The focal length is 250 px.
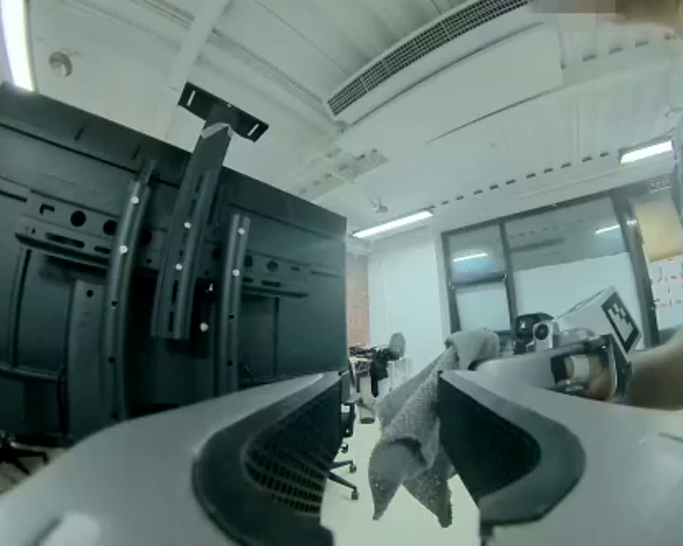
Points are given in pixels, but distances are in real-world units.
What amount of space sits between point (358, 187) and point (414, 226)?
166.1 cm

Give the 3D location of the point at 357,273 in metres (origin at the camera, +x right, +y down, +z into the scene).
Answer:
(0.278, 0.001, 4.523)

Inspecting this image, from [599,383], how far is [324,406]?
222 mm

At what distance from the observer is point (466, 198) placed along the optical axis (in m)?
3.259

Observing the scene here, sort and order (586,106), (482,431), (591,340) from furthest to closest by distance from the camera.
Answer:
1. (586,106)
2. (591,340)
3. (482,431)

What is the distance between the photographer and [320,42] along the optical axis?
1228 mm

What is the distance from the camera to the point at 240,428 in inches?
2.71

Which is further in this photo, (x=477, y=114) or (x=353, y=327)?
(x=353, y=327)

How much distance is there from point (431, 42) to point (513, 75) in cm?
55.1

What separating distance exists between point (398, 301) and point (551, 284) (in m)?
2.403

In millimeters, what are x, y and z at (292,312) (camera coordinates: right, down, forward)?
(-148, 119, 760)

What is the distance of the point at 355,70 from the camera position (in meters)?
1.435

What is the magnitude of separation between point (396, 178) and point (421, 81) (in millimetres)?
1639

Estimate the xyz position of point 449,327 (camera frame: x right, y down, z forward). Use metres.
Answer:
(1.588, 0.843, 3.463)

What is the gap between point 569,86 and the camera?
0.998m

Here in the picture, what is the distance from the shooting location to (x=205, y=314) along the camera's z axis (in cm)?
55.8

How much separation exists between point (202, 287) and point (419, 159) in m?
2.521

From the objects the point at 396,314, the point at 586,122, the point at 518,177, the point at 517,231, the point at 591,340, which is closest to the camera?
the point at 591,340

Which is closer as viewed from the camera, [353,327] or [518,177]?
[518,177]

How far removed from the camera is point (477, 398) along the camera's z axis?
0.080 meters

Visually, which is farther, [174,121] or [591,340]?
[174,121]

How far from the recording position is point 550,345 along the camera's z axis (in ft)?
0.631

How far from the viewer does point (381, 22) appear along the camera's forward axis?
105.8 centimetres
